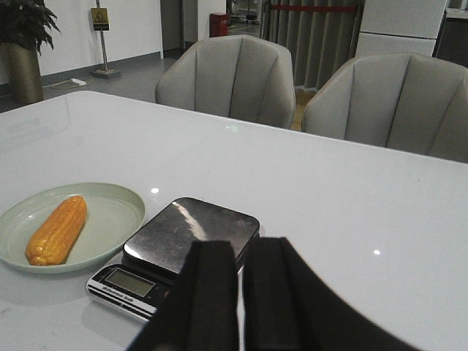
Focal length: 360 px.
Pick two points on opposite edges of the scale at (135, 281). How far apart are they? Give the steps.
Actual size ≈ 19.7 cm
Edge pixels: (116, 309), (234, 211)
Apparent size = √((234 − 116)² + (309 − 211)²) = 153 px
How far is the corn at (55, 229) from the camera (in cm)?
44.2
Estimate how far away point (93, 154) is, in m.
0.740
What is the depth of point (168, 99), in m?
1.231
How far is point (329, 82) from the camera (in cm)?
110.3
